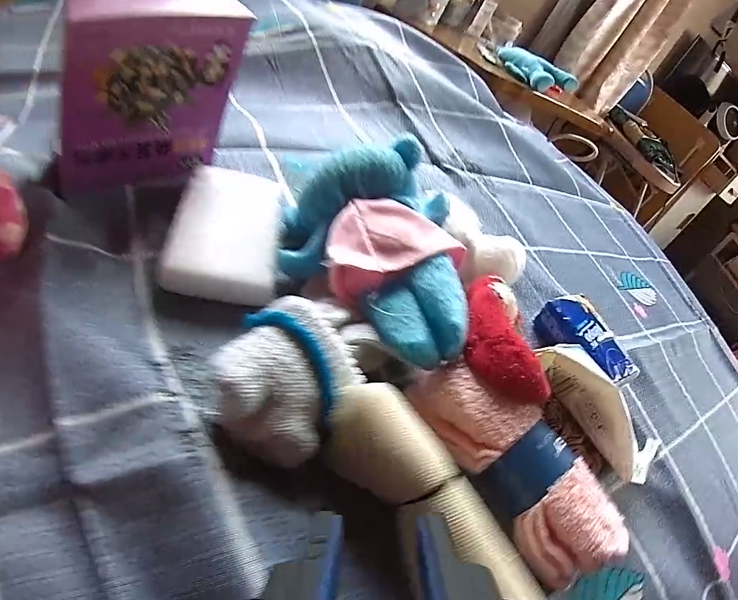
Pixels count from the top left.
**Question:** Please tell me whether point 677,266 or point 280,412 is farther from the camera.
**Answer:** point 677,266

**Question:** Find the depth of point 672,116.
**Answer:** 162 cm

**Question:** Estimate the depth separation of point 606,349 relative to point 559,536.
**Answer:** 12 cm

